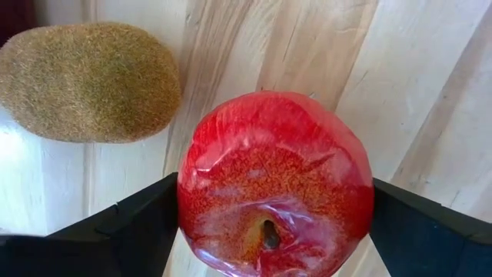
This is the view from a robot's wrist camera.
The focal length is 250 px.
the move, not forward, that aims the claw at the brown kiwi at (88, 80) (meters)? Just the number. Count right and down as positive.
-0.069, -0.045
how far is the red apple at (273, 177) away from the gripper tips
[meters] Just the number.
0.032
